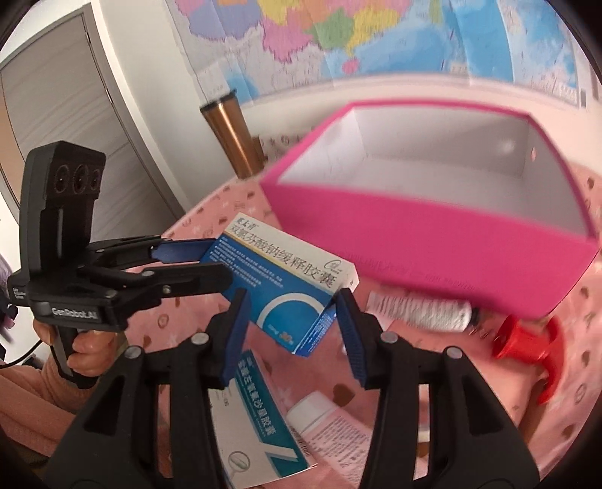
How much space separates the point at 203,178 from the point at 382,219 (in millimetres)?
1052

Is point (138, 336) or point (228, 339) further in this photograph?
point (138, 336)

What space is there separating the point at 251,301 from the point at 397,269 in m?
0.122

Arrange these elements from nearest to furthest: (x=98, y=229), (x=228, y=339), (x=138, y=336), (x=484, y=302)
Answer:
(x=228, y=339), (x=484, y=302), (x=138, y=336), (x=98, y=229)

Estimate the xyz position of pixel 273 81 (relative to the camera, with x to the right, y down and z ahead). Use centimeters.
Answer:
(-3.9, -33.8, 42.5)

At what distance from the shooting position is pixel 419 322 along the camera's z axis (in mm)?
156

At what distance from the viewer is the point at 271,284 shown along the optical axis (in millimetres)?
130

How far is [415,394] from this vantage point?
4.7cm

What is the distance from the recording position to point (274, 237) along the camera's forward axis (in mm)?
149

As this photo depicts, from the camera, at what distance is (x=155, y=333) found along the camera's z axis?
246 mm

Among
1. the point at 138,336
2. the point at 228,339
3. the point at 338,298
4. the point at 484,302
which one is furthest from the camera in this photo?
the point at 138,336

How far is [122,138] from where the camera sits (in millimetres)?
976

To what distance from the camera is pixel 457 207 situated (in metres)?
0.108

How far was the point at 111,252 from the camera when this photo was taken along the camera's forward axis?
0.467ft

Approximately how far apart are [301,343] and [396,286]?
5.06 inches

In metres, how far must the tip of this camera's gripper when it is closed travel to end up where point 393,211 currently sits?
0.084

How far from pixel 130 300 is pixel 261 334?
5.85 inches

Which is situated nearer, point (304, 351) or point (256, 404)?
point (304, 351)

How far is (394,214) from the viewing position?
5.55 inches

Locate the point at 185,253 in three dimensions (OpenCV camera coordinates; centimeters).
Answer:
(-8.7, 1.5, 17.5)

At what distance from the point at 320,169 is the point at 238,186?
0.821 ft

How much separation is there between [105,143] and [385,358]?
147.5 cm

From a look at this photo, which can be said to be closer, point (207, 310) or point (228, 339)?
point (228, 339)

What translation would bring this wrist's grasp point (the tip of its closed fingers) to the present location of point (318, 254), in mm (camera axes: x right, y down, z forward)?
(14, -26, 2)

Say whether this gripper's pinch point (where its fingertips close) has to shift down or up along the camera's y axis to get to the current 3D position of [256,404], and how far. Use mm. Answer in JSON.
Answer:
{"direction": "down", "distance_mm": 93}

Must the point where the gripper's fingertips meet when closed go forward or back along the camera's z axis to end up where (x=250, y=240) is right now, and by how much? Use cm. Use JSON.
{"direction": "forward", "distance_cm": 2.7}

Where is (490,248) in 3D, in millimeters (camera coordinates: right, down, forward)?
(124, 8, 105)
